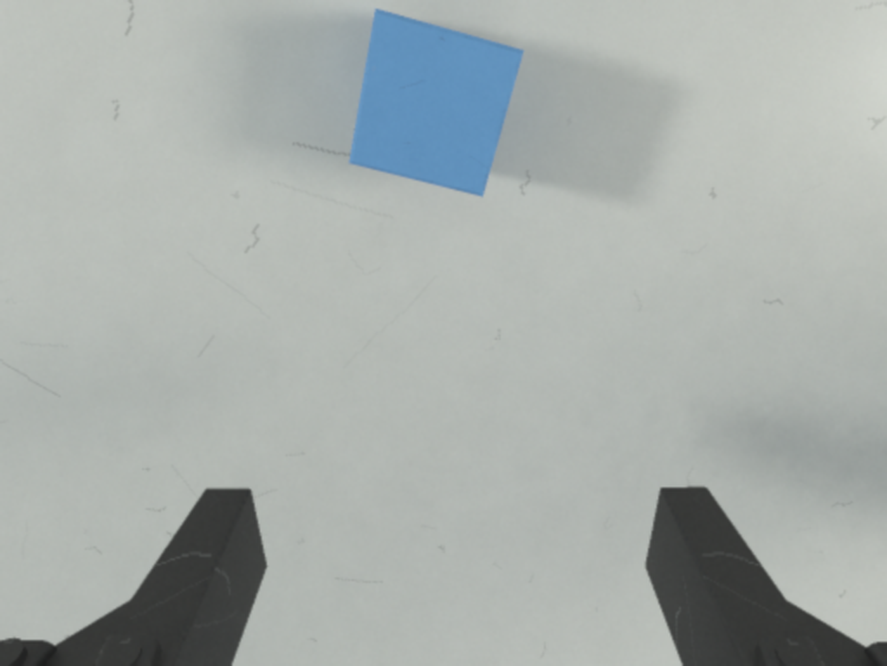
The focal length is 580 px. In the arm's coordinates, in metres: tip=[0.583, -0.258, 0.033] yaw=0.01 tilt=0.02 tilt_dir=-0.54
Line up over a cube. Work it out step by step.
Cube: at (432, 103)
Going straight down, the gripper lands at: (447, 321)
Gap right in the image ≈ -0.002 m
Gap up in the image ≈ 0.069 m
Image right, in the arm's axes = (cos(yaw), sin(yaw)) = (cos(0.01), sin(0.01)) = (1.000, 0.010)
Image up, in the arm's axes = (-sin(yaw), cos(yaw)) = (-0.010, 1.000)
Move = gap right · image right + gap up · image up = -0.002 · (1.000, 0.010) + 0.069 · (-0.010, 1.000) = (-0.003, 0.069) m
New position = tip + move = (0.583, -0.258) + (-0.003, 0.069) = (0.580, -0.189) m
Length of the move = √((-0.003)² + 0.069²) = 0.069 m
Lined up to begin with (within 0.02 m)? 0.069 ≥ 0.02, so no
